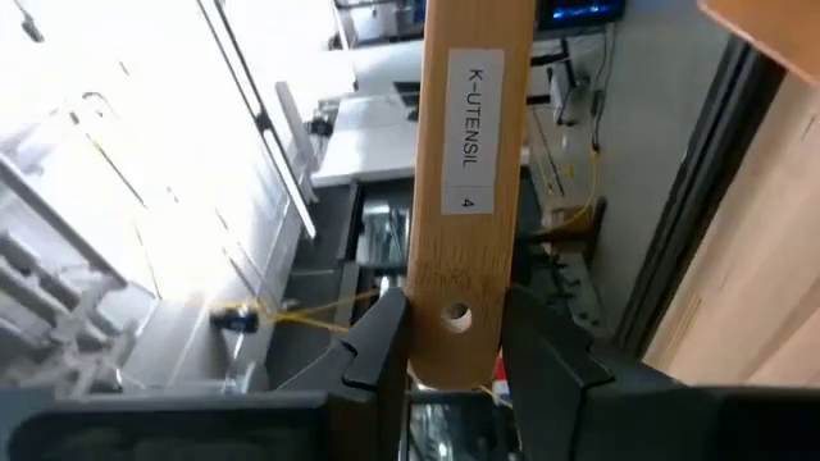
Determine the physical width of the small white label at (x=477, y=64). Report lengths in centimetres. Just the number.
1.1
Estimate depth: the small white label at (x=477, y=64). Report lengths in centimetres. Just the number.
8.7
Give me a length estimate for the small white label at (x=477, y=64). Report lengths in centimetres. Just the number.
3.4
